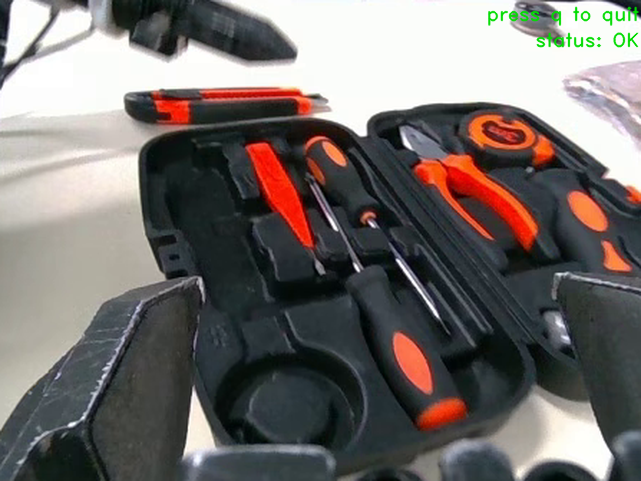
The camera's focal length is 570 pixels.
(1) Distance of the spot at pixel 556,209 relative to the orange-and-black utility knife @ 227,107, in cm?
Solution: The real-world distance between the orange-and-black utility knife @ 227,107 and the spot at pixel 556,209 is approximately 24.4cm.
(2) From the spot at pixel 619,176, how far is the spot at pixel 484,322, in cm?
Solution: The Euclidean distance from the spot at pixel 619,176 to the spot at pixel 484,322 measures 24.7cm.
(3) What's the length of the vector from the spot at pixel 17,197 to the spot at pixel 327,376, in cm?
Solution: Measured point to point, the spot at pixel 17,197 and the spot at pixel 327,376 are 22.3cm apart.
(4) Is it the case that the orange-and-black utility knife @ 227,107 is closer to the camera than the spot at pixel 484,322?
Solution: no
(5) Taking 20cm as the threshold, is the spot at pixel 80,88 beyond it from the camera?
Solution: yes
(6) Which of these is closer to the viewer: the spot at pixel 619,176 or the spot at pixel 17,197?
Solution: Between the spot at pixel 619,176 and the spot at pixel 17,197, the one more in the foreground is the spot at pixel 17,197.
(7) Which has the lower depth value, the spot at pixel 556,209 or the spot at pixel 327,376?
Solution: Of the spot at pixel 556,209 and the spot at pixel 327,376, the shallower in depth is the spot at pixel 327,376.
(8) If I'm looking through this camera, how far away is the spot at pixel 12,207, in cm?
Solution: Looking through the camera, the spot at pixel 12,207 is about 32.9cm away.
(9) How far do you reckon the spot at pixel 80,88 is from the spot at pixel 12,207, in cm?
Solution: Measured point to point, the spot at pixel 80,88 and the spot at pixel 12,207 are 15.7cm apart.
